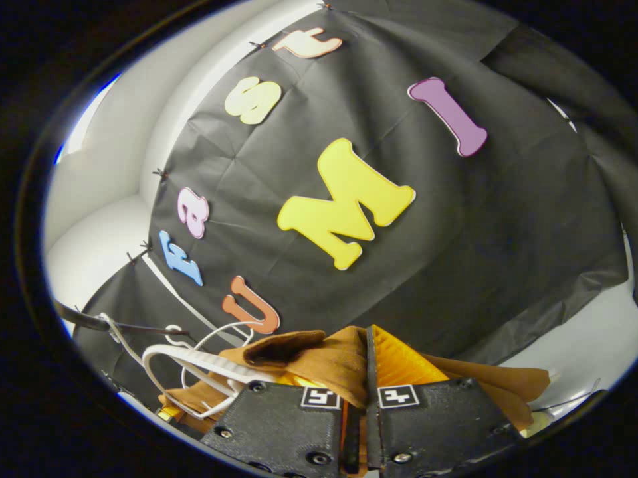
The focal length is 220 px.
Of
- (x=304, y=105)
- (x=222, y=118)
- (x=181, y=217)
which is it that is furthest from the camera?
(x=181, y=217)

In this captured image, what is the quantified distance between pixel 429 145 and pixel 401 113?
14.4 cm

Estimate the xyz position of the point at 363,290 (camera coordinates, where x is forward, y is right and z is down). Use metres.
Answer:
(0.692, 0.148, 0.199)

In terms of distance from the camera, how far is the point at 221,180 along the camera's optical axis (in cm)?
75.0

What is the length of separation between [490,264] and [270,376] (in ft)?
2.569

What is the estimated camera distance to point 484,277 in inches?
22.88

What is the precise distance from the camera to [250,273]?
31.58 inches

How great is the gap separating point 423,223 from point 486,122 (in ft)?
1.496

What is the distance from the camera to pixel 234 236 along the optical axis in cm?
77.1

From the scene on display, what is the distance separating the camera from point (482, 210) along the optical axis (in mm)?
520

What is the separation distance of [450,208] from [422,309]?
422mm

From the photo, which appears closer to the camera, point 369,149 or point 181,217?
point 369,149

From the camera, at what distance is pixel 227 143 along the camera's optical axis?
0.710 metres

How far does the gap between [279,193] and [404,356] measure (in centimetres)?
67.2

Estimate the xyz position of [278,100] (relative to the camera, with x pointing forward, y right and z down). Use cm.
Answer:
(61.1, -17.6, -56.2)

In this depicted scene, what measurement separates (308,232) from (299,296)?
0.278 metres

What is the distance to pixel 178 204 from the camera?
84.2 cm

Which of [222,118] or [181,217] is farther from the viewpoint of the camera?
[181,217]

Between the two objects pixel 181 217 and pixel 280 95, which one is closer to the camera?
pixel 280 95

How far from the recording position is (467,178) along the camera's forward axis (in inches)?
19.80

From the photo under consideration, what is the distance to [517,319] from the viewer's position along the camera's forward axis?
610 mm

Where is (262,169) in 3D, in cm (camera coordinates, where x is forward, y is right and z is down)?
(68.8, -20.2, -26.9)

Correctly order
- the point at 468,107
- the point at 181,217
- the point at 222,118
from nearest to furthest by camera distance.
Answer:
the point at 468,107 < the point at 222,118 < the point at 181,217
